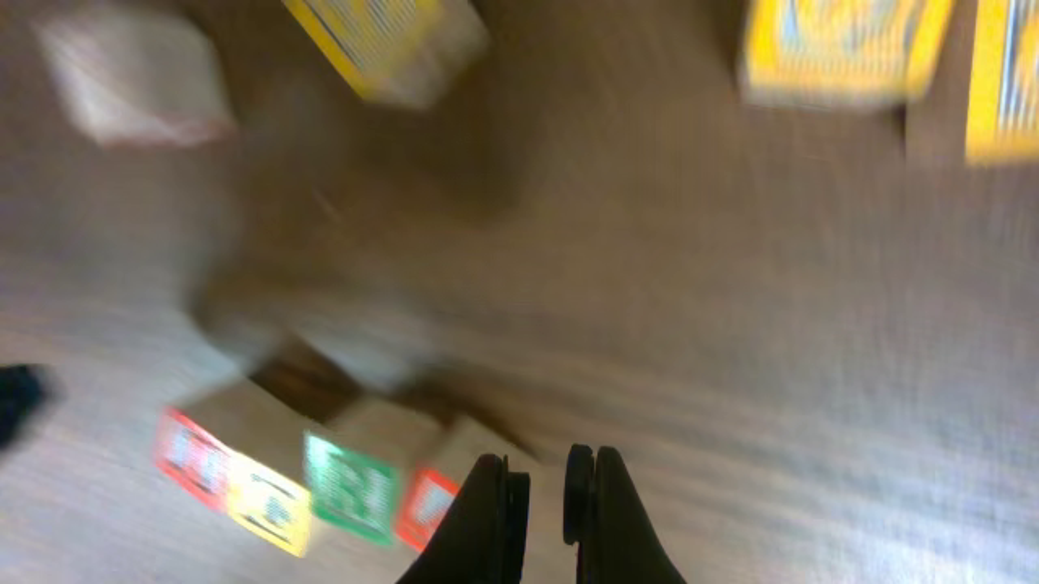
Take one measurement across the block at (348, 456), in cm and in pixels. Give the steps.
True span ≈ 3.3 cm
Opposite edges: (307, 439), (404, 481)
Span in pixels = √((404 − 307)² + (481 − 439)²) = 106 px
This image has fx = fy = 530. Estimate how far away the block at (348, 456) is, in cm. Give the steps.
Depth = focal length × true span ÷ span in pixels = 530 × 3.3 ÷ 106 = 16.5 cm
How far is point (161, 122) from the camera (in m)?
0.163
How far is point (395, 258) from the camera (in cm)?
16.8
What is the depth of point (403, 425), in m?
0.171
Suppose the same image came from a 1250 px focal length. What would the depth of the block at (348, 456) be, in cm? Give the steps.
Depth = focal length × true span ÷ span in pixels = 1250 × 3.3 ÷ 106 = 38.9 cm
